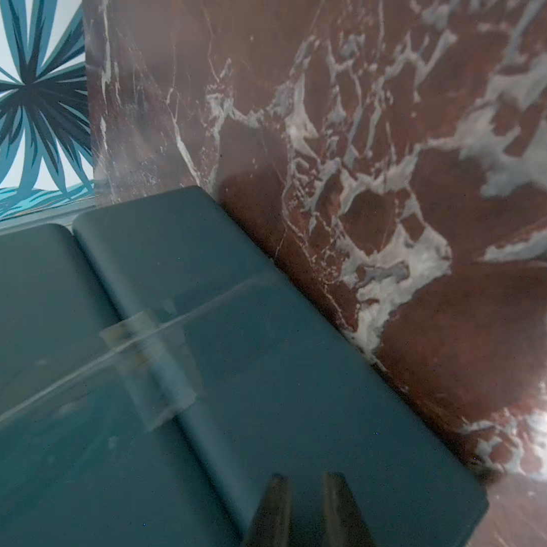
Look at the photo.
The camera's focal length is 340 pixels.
Give the horizontal offset in the image from the fingertips to the drawer fronts @ (x=154, y=418). [mm] Answer in JSON. Use signs: + is left.
Answer:
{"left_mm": 52}
